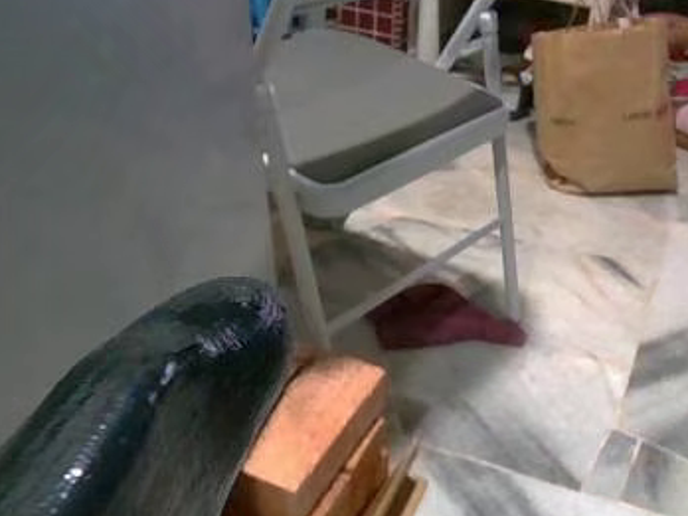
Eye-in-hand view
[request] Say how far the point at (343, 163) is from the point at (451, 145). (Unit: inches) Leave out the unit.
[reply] 6.3
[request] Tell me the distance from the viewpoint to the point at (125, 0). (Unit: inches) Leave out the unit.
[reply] 21.2
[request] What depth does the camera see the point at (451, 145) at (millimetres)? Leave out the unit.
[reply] 998
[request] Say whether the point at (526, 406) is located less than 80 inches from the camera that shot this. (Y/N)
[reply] Y
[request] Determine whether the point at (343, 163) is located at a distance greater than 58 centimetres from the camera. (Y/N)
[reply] Y
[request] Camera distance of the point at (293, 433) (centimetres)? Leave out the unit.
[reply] 84.2
